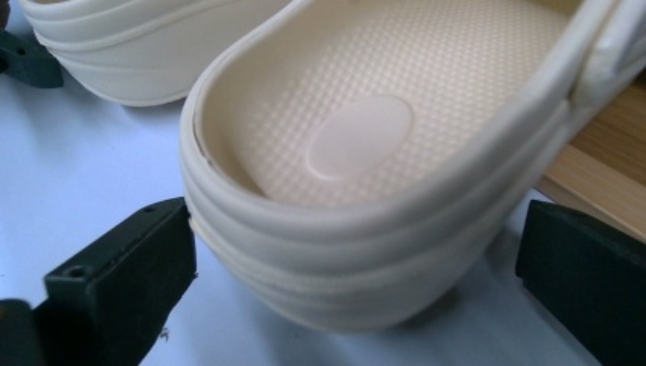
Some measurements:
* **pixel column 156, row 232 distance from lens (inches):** 3
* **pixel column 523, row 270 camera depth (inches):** 3
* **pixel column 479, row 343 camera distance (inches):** 4
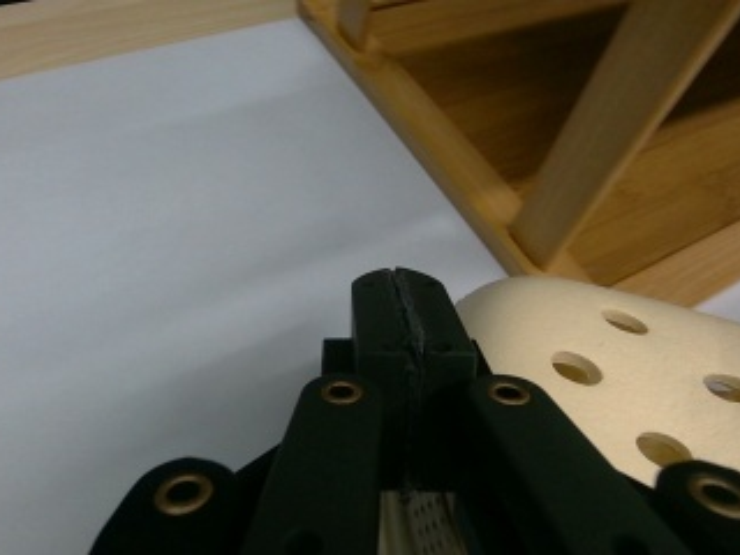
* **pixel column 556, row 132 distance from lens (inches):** 9
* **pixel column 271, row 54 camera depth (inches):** 10
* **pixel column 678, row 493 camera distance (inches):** 2
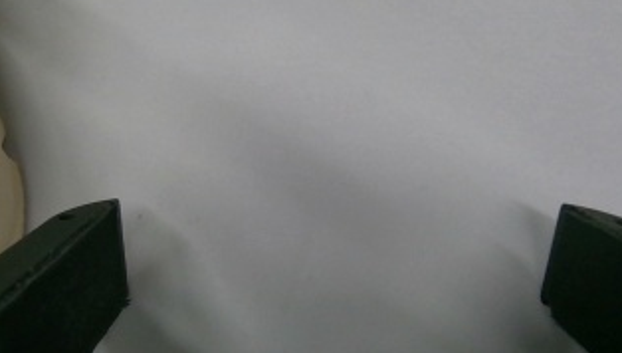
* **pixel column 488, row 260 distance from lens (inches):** 5
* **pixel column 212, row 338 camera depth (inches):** 5
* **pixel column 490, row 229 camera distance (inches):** 5
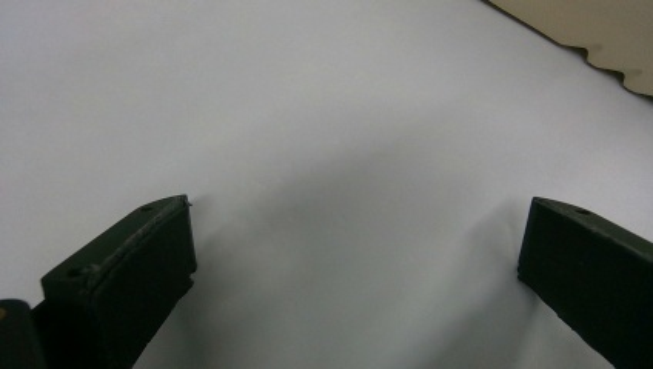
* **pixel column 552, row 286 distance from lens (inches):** 3
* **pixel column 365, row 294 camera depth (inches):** 4
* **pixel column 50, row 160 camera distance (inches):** 5
